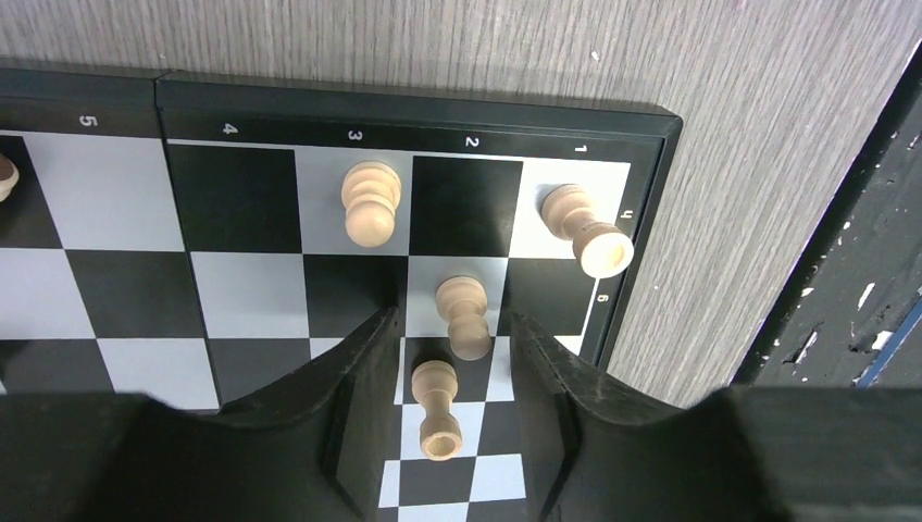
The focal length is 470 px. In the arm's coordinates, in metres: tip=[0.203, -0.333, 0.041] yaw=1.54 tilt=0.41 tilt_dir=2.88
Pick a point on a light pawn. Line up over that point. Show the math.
Light pawn: pixel (438, 408)
Going straight down, the gripper lands at: (450, 319)
Error right in the picture ≈ -0.004 m
Error up in the picture ≈ -0.028 m
Picture right, in the arm's axes = (cos(yaw), sin(yaw)) = (cos(1.54), sin(1.54)) = (0.031, 1.000)
Picture up, in the arm's axes = (-sin(yaw), cos(yaw)) = (-1.000, 0.031)
Move = error right × picture right + error up × picture up = -0.004 × (0.031, 1.000) + (-0.028) × (-1.000, 0.031) = (0.028, -0.005) m
Target = tip + move = (0.203, -0.333) + (0.028, -0.005) = (0.231, -0.338) m
Length of the move = √(0.028² + (-0.005)²) = 0.028 m
Already lined up (within 0.02 m)? 0.028 ≥ 0.02, so no
